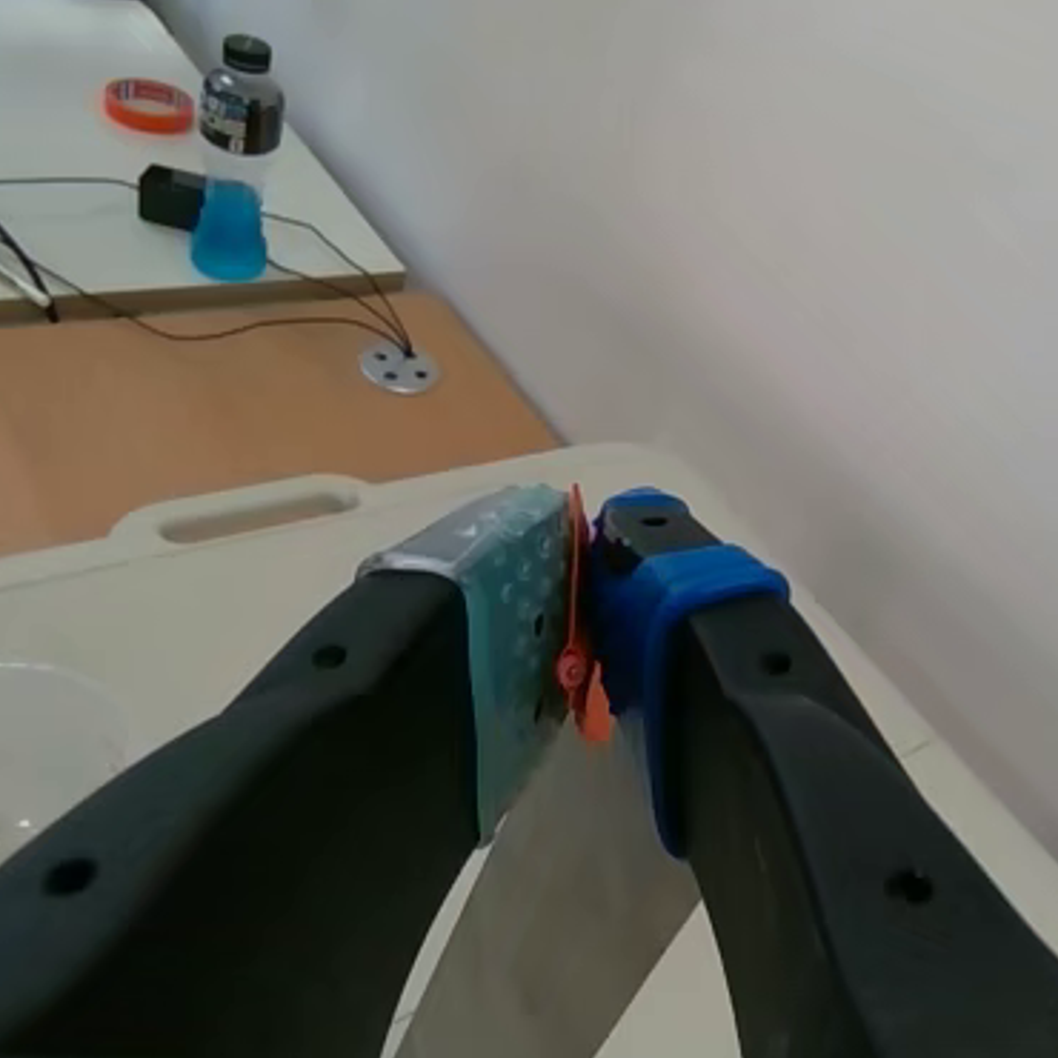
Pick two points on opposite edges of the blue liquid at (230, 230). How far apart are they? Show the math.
Real span ≈ 8.9 cm
Edges: (230, 181), (230, 278)
Span in the image = 278 - 181 = 97 px
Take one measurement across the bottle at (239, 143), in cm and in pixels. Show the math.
Real span ≈ 22.3 cm
Edges: (232, 279), (246, 37)
Span in the image = √((246 - 232)² + (279 - 37)²) = 242 px
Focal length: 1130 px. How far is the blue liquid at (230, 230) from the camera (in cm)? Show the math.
Distance from the camera = focal length × real span / span in the image = 1130 × 8.9 / 97 = 103.7 cm
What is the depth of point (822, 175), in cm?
76.3
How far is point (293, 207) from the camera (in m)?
1.179
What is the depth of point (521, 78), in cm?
98.9
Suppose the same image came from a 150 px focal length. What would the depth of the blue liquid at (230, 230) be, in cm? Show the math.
Distance from the camera = focal length × real span / span in the image = 150 × 8.9 / 97 = 13.8 cm
